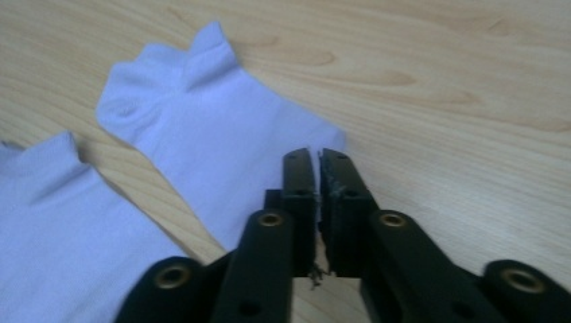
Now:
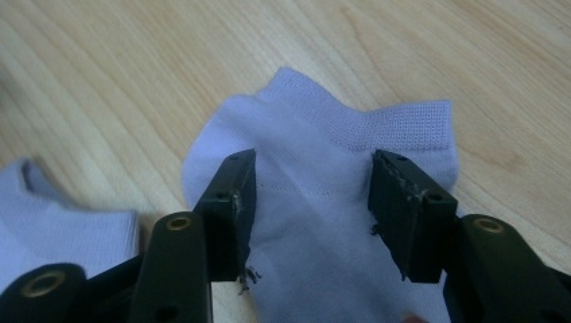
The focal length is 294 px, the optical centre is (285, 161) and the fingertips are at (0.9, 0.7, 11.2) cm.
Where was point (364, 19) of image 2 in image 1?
[183, 9]
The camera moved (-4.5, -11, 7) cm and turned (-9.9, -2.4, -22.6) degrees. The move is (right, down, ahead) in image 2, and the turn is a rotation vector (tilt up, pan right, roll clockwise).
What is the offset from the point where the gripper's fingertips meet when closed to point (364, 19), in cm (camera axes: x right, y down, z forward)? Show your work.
Match in image 1: (183, 9)
Lens distortion: small
With the camera's turn undone = (183, 9) rotated by (9.9, 2.4, 22.6) degrees = (269, -89)
Disparity in y = -89 - 19 = -108 px
Pixels from centre = -89 - 161 = -250 px
Depth = (focal length * move down - pixels from centre * move ahead) / disparity = (294 * (-11) - (-250) * 7) / (-108) = (-3234 - (-1750)) / (-108) = -1484 / (-108) = 13.7 cm
Right of the camera = (x - centre x) * depth / focal length = (364 - 285) * 13.7 / 294 = 3.7 cm
Down from the camera = (y - centre y) * depth / focal length = (19 - 161) * 13.7 / 294 = -6.6 cm
Offset = (right, down, depth) - fingertips = (3.7, -6.6, 13.7) - (0.9, 0.7, 11.2) = (2.8, -7.3, 2.5) cm
Between the fingers? no
